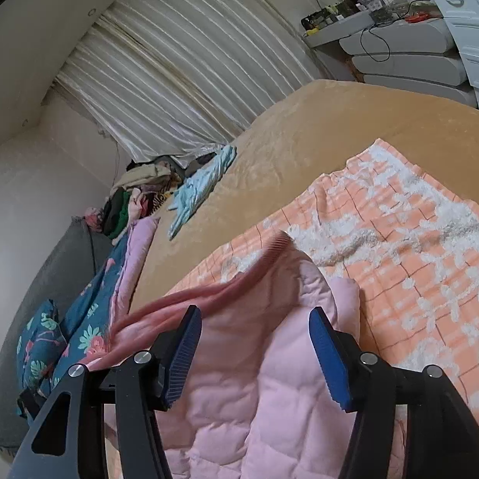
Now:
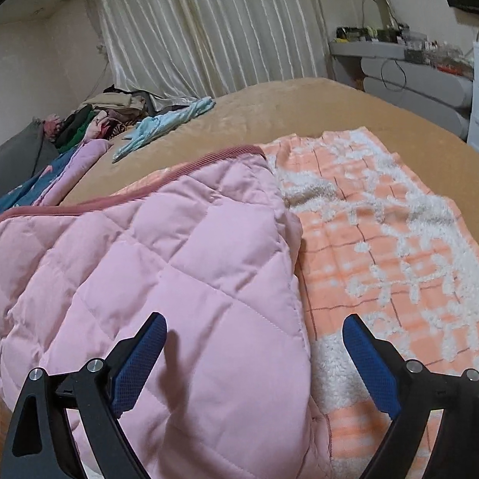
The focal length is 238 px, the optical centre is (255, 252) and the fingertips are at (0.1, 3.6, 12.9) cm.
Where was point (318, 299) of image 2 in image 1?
[382, 340]
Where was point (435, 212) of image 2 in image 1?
[462, 223]
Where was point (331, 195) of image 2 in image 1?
[373, 240]
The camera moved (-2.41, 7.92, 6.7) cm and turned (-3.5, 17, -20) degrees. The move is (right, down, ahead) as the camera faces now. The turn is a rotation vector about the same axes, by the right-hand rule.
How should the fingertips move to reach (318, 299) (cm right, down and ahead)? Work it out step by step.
Same point in image 1: (382, 340)
Lens distortion: too large to triangulate
Estimated depth ~ 21.1 cm
Right of the camera ~ 5.8 cm
Down from the camera ~ 4.3 cm
Offset = (right, down, depth) - fingertips = (5.8, 4.3, 21.1) - (0.1, 3.6, 12.9) = (5.7, 0.7, 8.2) cm
Between the fingers? no
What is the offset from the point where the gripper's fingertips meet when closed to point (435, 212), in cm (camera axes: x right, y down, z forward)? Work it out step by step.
Same point in image 1: (462, 223)
Lens distortion: too large to triangulate
Estimated depth ~ 22.9 cm
Right of the camera ~ 22.3 cm
Down from the camera ~ -5.0 cm
Offset = (right, down, depth) - fingertips = (22.3, -5.0, 22.9) - (0.1, 3.6, 12.9) = (22.2, -8.6, 10.0) cm
Between the fingers? no
